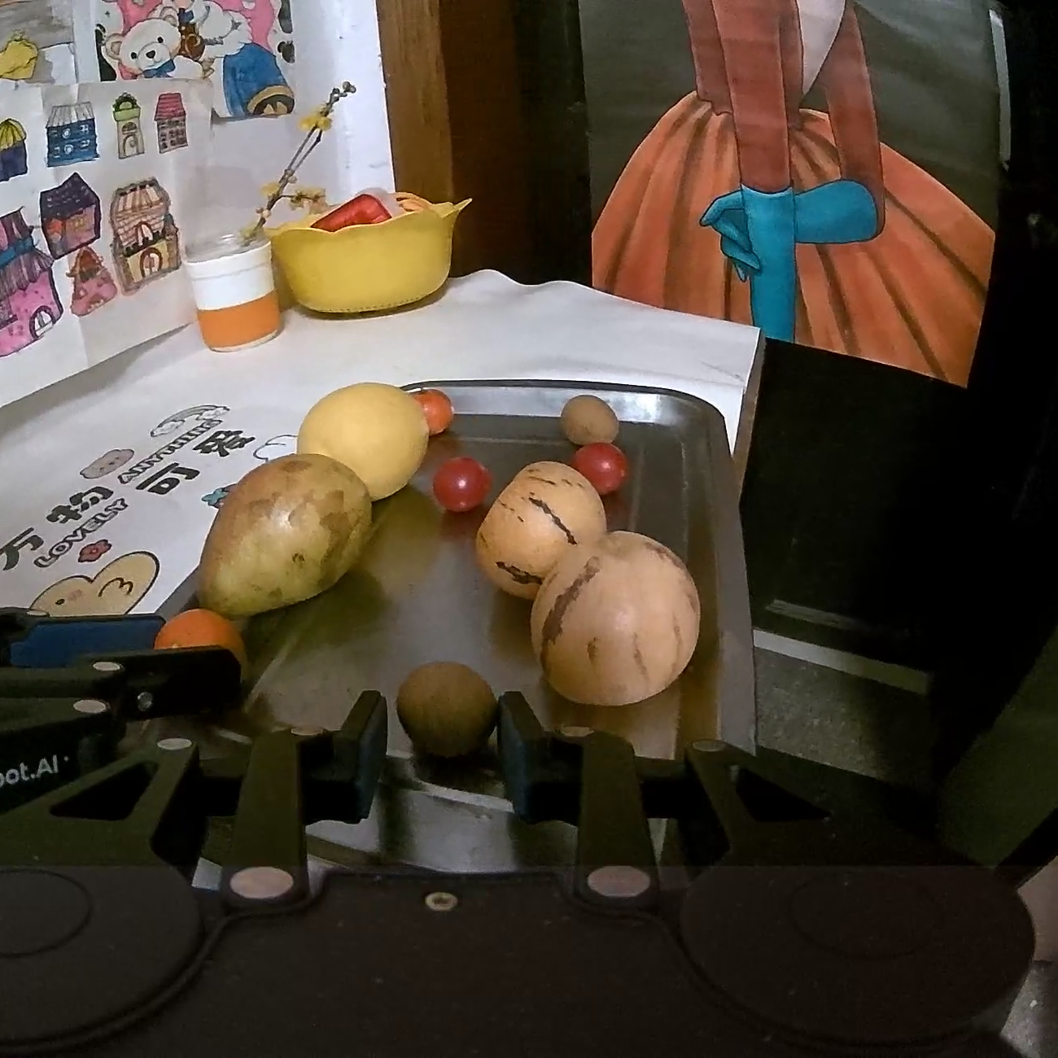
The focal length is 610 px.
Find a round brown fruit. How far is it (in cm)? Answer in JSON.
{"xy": [618, 611], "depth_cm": 15.6}
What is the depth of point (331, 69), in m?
0.552
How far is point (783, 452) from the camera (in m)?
0.823
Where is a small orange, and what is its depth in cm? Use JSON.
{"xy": [192, 626], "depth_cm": 18.0}
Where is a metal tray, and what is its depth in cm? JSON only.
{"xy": [414, 604], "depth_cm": 22.3}
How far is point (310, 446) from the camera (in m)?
0.261
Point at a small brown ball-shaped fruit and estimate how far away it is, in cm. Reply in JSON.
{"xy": [445, 706], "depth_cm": 14.2}
